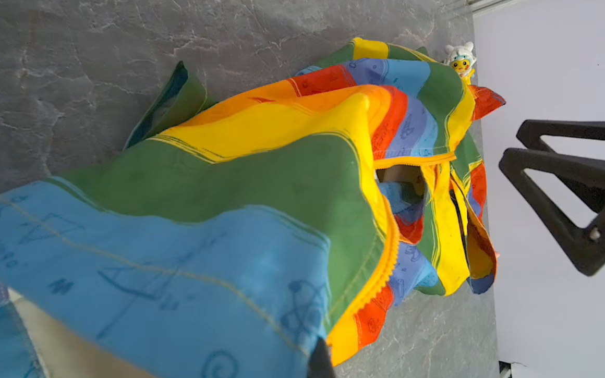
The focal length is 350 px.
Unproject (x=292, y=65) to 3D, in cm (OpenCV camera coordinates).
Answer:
(-1.0, -10.7, 31.7)

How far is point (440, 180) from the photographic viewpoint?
1.384ft

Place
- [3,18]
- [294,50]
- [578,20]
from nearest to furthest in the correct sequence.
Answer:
[3,18]
[294,50]
[578,20]

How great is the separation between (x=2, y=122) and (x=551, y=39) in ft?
2.845

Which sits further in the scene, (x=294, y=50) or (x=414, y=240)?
(x=414, y=240)

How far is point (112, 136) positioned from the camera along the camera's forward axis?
0.658 ft

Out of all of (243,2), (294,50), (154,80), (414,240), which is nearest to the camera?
(154,80)

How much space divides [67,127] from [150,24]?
0.083 m

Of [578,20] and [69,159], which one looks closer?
[69,159]

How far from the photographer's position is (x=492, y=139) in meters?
0.764

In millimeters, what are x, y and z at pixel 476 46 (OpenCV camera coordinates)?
(384, -298, 784)

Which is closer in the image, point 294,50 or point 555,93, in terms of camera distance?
point 294,50

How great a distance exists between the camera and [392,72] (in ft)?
1.076

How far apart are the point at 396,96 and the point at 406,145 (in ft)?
0.167

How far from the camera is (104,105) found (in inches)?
7.77

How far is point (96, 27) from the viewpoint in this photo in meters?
0.195

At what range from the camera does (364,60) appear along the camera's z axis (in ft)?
1.023

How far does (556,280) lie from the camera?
703 mm

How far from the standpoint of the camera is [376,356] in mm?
398

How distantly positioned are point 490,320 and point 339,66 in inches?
23.10

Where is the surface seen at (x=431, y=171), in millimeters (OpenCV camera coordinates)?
(135, -19, 380)

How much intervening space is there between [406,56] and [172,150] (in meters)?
0.290

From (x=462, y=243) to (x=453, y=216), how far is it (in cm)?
4.1
